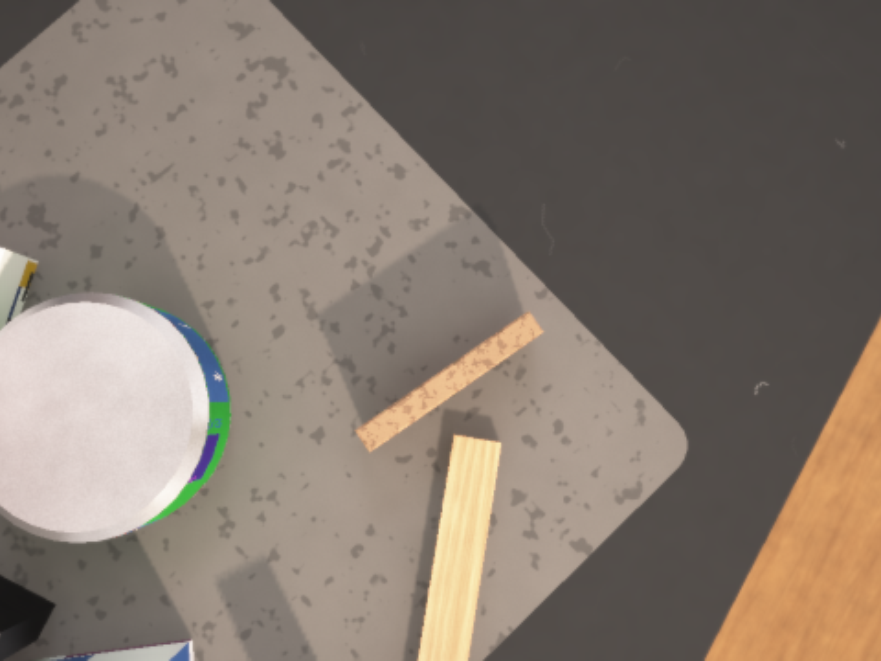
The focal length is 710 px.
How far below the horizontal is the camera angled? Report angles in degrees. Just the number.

84

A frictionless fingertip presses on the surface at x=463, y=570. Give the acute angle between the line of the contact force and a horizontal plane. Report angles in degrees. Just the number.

90

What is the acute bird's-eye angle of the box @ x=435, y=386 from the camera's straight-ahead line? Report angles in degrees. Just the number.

54

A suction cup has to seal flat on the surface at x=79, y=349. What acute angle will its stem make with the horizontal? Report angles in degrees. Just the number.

90

